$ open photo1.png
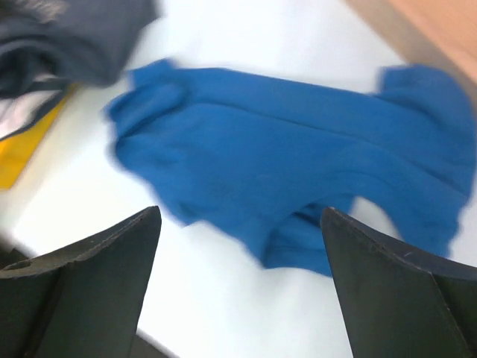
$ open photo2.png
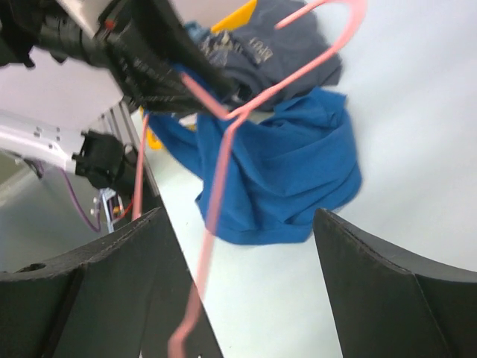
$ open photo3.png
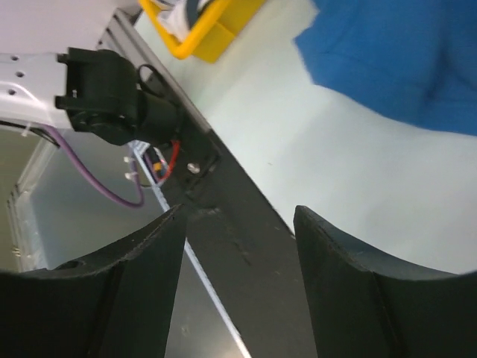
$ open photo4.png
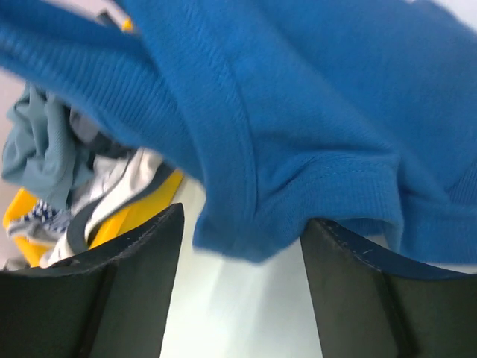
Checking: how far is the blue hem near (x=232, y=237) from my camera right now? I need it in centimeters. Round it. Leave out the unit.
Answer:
14
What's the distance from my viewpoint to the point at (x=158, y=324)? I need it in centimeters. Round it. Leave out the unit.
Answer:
11
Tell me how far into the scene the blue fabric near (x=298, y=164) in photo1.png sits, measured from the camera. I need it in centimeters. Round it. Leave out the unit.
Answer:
31
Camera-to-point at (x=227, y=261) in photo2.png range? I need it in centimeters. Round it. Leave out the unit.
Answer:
46
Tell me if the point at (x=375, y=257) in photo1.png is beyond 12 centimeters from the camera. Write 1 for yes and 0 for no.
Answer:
0
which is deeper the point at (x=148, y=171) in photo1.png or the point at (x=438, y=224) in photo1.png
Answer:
point at (x=148, y=171) in photo1.png
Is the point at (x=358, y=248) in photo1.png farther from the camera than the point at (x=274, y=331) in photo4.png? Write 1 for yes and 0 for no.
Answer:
0
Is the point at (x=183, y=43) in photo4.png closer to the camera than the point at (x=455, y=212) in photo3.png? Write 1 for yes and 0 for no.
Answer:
1
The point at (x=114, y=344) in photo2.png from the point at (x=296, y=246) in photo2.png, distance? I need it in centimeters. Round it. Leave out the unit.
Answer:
37
